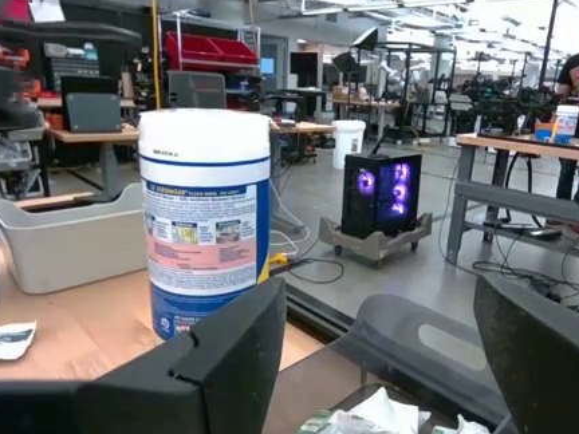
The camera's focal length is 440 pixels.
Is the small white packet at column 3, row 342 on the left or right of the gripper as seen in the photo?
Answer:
left
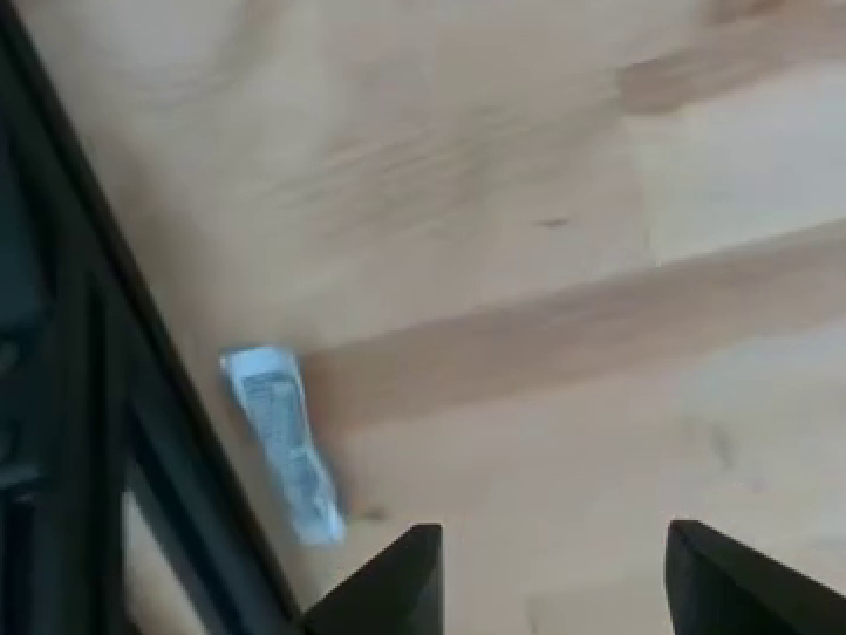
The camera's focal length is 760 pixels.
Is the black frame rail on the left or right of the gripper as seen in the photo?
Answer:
left
